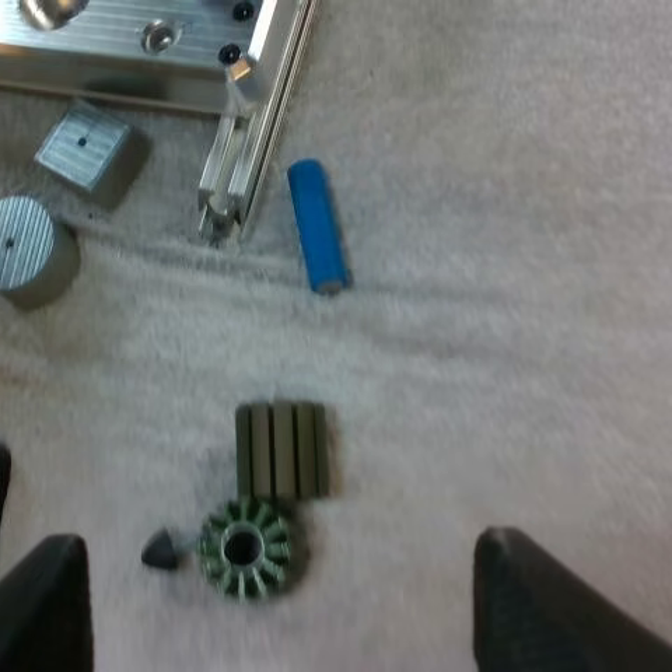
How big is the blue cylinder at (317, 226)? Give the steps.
Physical size ≈ 6.8 cm
Opposite edges: (303, 161), (332, 294)
Size in the image = √((332 - 303)² + (294 - 161)²) = 136 px
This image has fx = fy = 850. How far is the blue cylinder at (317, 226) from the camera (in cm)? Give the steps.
Depth = focal length × physical size / size in the image = 850 × 6.8 / 136 = 42.5 cm
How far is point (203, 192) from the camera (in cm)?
41.8
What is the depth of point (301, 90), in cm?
44.2
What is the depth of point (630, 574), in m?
0.341
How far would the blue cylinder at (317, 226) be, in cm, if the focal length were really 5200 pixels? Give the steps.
Depth = focal length × physical size / size in the image = 5200 × 6.8 / 136 = 260.0 cm
